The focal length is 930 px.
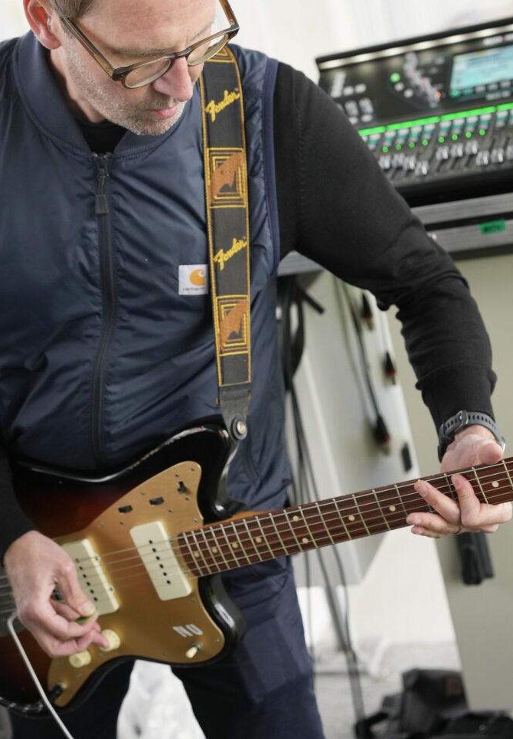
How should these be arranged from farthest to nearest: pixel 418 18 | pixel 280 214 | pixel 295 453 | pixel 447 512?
pixel 418 18 → pixel 295 453 → pixel 280 214 → pixel 447 512

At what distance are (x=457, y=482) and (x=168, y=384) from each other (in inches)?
17.6

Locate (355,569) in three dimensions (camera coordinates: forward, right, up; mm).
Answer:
(2114, 226, -456)

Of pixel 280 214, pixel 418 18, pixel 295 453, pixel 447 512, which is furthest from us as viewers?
pixel 418 18

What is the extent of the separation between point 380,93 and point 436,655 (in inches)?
56.8

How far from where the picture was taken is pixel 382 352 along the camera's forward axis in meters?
2.39

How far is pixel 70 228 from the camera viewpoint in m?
1.24

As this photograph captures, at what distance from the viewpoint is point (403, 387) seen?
68.5 inches

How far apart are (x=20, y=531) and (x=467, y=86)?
115 cm

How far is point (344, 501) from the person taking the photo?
3.92 ft

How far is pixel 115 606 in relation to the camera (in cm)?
139

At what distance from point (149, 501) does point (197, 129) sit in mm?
527

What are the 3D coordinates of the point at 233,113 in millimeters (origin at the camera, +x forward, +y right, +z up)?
(1268, -31, 351)

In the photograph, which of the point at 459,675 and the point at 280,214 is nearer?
the point at 280,214

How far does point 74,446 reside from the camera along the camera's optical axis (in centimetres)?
135

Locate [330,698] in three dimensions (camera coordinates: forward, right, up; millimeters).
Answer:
(2375, 189, -842)

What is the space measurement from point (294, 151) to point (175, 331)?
11.7 inches

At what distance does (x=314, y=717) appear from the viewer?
1354 mm

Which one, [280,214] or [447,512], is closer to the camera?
[447,512]

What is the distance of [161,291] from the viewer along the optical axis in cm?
127

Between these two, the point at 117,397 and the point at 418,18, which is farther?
the point at 418,18

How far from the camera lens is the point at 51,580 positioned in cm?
127

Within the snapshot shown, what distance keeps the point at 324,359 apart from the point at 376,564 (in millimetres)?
1152
